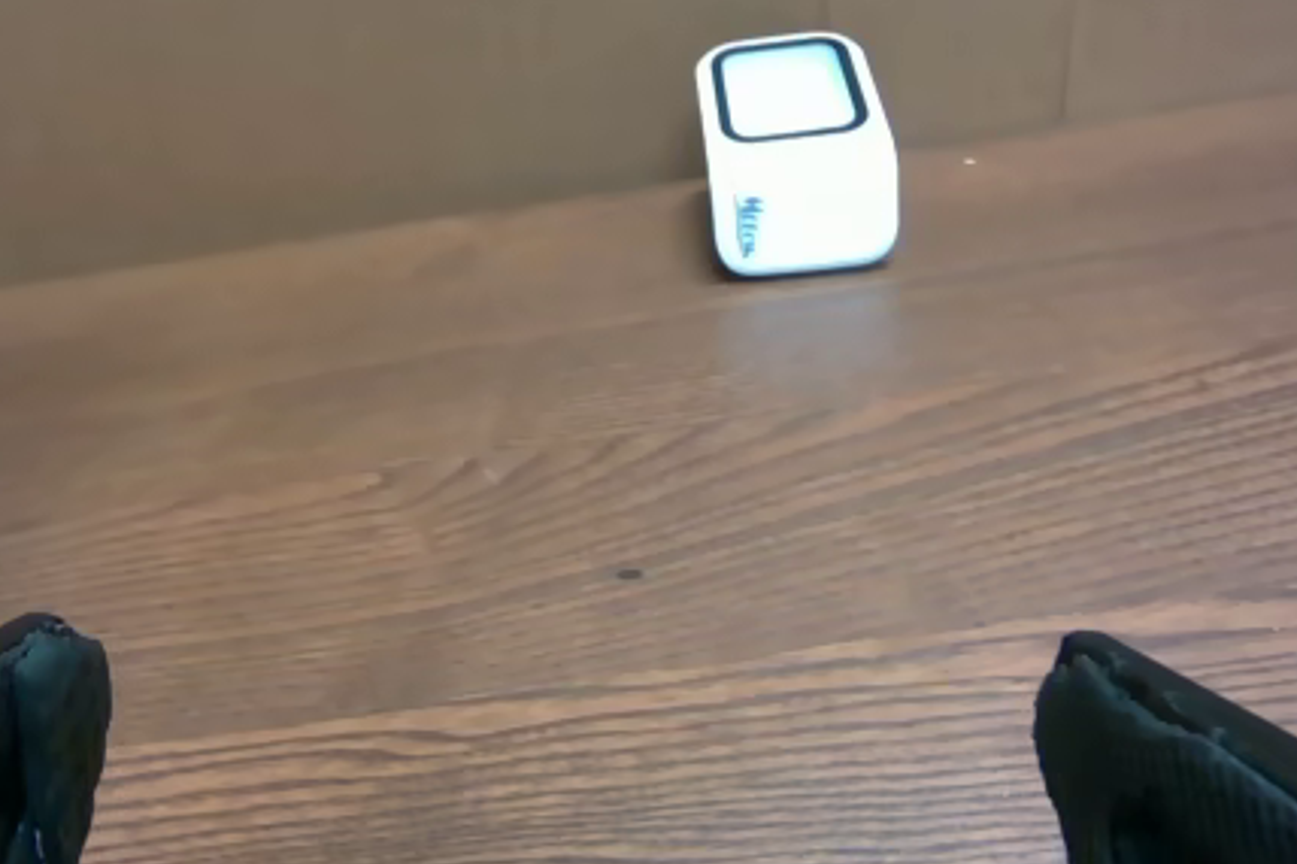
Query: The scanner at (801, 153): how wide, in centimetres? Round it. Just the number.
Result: 9
